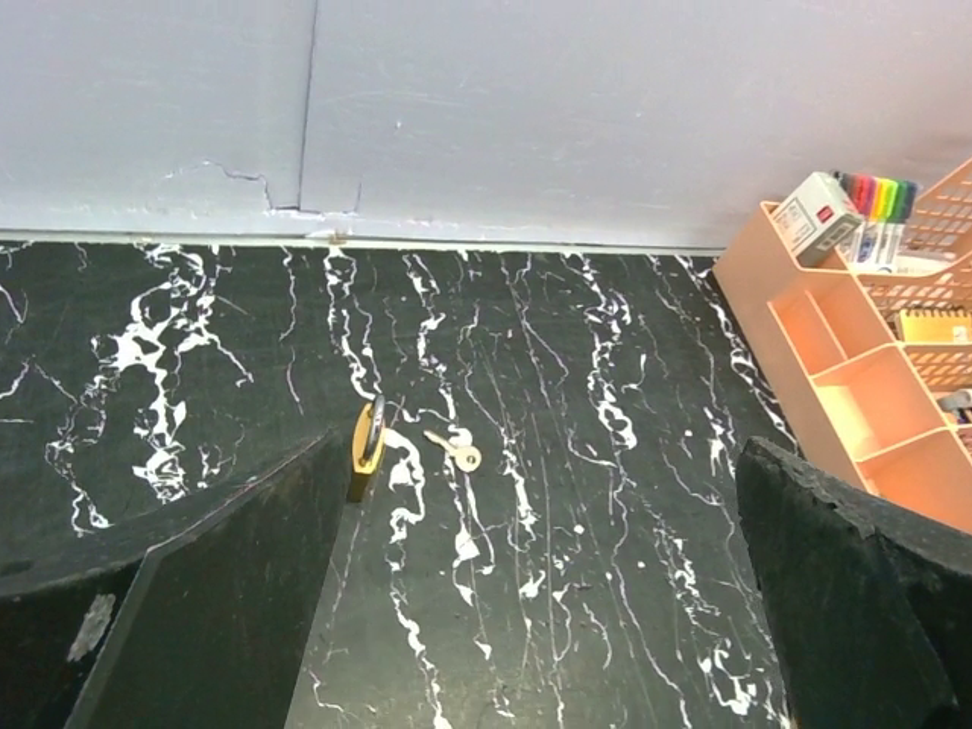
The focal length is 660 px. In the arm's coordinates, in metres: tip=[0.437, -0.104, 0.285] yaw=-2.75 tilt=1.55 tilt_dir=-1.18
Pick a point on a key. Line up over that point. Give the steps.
Key: at (467, 459)
Going straight down, the gripper lands at: (368, 700)
Offset right in the picture ≈ 0.041 m
Offset up in the picture ≈ 0.153 m
Picture right, in the arm's axes = (cos(yaw), sin(yaw)) = (cos(-2.75), sin(-2.75)) = (-0.924, -0.382)
Picture up, in the arm's axes = (-sin(yaw), cos(yaw)) = (0.382, -0.924)
Move = offset right × picture right + offset up × picture up = 0.041 × (-0.924, -0.382) + 0.153 × (0.382, -0.924) = (0.021, -0.157) m
New position = tip + move = (0.437, -0.104) + (0.021, -0.157) = (0.458, -0.261) m
Distance to move = √(0.021² + (-0.157)²) = 0.158 m
Lined up to begin with (within 0.02 m)? 0.158 ≥ 0.02, so no
